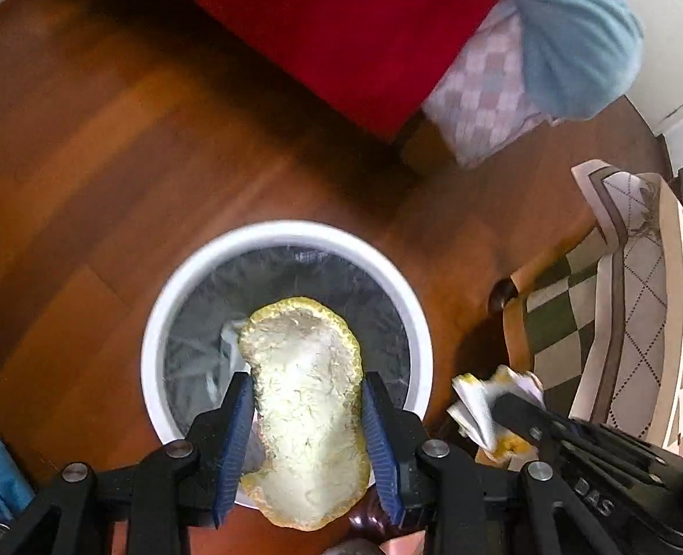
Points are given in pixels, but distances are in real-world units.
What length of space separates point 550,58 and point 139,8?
98.9cm

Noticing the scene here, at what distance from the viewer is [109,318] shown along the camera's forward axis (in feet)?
1.548

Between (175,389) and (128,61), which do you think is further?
(128,61)

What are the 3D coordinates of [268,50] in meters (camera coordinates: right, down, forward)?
(-0.127, -0.433, 0.564)

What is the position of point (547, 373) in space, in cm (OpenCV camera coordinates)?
(26.8, 11.9, 39.0)

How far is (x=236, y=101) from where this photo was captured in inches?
25.40

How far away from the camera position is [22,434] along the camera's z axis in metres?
0.363

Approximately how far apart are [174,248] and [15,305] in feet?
1.050

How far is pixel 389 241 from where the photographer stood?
0.655m

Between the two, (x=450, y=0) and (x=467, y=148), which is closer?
(x=450, y=0)

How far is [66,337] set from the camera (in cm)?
43.9

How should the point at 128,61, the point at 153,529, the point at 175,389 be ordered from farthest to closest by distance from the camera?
the point at 128,61 → the point at 175,389 → the point at 153,529

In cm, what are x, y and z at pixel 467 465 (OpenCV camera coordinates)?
(2.9, 4.1, 6.8)

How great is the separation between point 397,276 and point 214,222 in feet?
1.225

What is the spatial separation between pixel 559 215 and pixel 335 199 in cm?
66.7

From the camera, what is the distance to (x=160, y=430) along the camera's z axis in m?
0.231

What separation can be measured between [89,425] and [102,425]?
25 millimetres

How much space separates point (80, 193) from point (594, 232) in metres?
0.905

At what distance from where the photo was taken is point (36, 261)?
1.470 ft

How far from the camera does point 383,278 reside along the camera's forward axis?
1.056ft

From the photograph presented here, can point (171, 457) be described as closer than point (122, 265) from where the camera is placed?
Yes

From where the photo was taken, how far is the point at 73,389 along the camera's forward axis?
1.383 feet

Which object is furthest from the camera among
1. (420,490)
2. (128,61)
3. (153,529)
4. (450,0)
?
(128,61)
